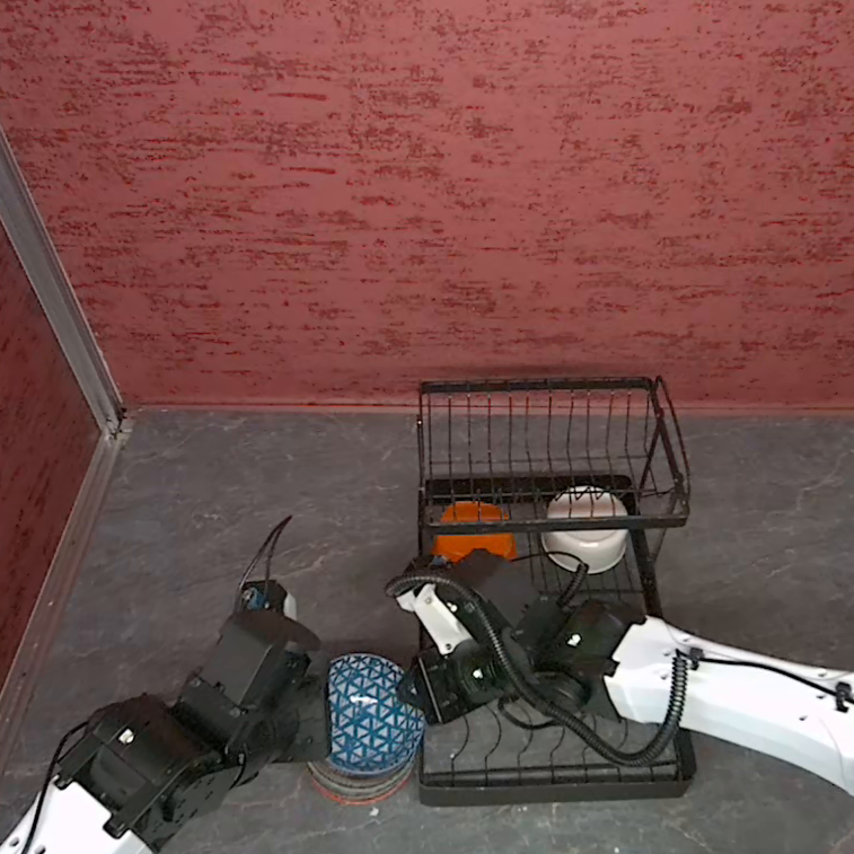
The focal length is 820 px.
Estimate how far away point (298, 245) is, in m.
1.046
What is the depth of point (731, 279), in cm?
108.6
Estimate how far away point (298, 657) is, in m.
0.567
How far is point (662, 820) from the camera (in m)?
0.857
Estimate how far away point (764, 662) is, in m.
0.534
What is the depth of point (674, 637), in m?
0.579
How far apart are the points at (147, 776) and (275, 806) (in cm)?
41.4
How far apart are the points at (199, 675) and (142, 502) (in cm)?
64.1
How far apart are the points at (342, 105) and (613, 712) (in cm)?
70.8
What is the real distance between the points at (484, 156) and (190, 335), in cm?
50.2
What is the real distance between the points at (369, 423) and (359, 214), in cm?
32.3
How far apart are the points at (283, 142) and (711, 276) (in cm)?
56.6
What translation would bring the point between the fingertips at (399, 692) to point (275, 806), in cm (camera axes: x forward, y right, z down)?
5.4, -13.6, 13.4
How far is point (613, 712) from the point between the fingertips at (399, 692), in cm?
27.4
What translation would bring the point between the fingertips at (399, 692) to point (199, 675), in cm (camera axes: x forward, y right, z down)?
-25.6, -11.6, -7.5
